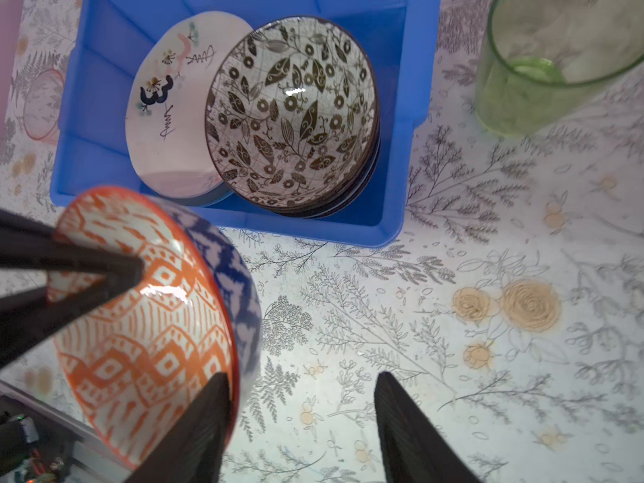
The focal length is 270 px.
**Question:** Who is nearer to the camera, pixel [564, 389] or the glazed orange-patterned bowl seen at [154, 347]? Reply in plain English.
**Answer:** The glazed orange-patterned bowl seen at [154, 347], by the look of it.

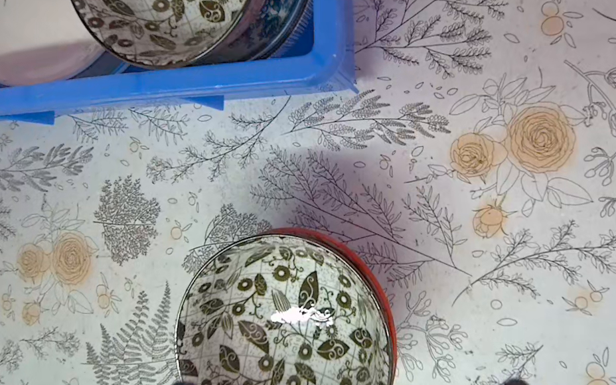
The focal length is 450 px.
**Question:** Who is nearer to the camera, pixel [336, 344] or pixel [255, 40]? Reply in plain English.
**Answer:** Pixel [255, 40], by the look of it.

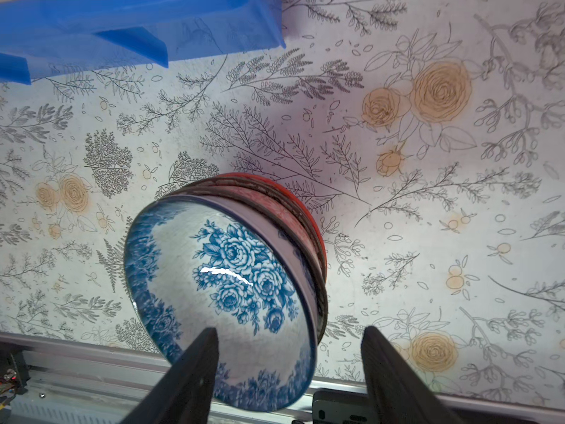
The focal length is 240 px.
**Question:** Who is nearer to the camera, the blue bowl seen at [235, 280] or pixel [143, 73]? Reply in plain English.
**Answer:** The blue bowl seen at [235, 280], by the look of it.

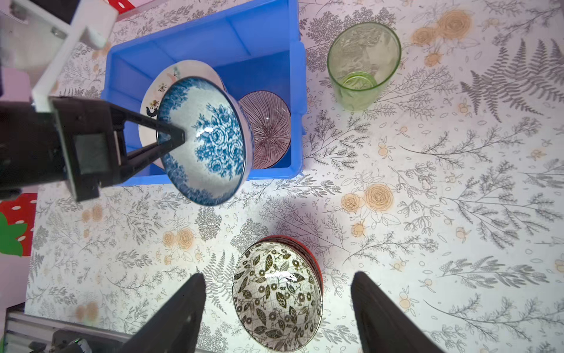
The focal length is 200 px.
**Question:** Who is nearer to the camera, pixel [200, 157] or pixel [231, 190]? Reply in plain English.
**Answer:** Pixel [231, 190], by the look of it.

